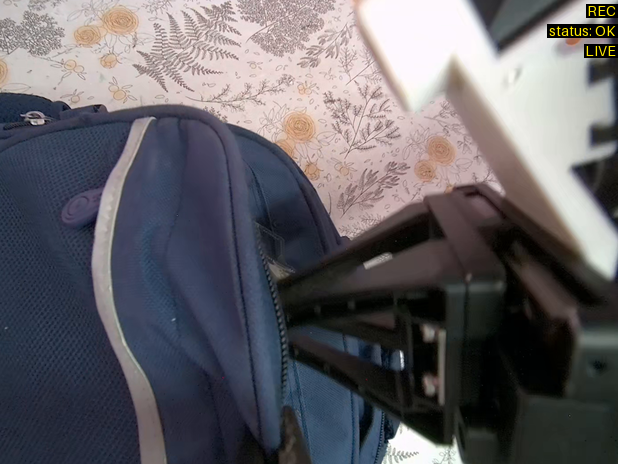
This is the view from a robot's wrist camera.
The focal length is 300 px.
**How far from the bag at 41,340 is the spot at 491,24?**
182 mm

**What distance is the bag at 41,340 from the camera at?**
114 mm

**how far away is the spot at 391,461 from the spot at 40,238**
308 mm

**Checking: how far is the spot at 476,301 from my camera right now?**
84 mm

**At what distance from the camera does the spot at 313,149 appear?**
356 mm

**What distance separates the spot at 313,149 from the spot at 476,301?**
294 mm

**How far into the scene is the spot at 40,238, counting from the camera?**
129 mm

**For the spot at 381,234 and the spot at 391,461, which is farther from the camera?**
the spot at 391,461

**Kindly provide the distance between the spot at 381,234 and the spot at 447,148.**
335 mm

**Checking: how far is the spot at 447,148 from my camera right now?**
413 mm

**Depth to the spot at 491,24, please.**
74 mm

